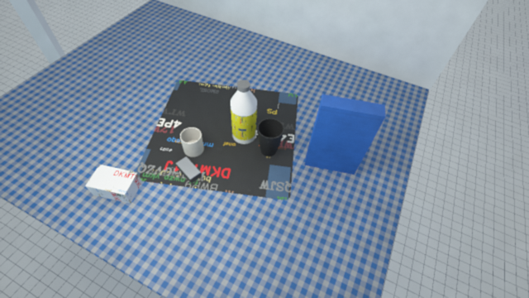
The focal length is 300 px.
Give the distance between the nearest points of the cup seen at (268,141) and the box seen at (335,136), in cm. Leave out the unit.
6.9

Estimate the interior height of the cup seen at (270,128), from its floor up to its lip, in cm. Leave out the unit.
8.9

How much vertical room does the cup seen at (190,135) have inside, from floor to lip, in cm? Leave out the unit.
5.1

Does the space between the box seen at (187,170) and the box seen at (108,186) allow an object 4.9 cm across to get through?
Yes

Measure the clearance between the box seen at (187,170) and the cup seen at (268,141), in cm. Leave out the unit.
16.5

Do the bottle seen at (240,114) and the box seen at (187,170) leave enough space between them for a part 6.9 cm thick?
Yes

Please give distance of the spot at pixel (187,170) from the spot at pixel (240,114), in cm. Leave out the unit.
19.2

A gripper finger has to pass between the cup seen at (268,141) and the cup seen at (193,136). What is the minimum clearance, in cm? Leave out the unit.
14.5

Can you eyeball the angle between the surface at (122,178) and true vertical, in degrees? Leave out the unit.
90

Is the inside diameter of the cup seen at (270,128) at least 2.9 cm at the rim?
Yes

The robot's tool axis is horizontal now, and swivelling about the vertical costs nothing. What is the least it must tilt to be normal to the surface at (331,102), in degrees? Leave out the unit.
89

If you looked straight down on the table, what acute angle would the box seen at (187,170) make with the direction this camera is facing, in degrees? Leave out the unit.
47

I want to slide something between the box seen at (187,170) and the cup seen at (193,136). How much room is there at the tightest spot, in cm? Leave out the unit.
1.5

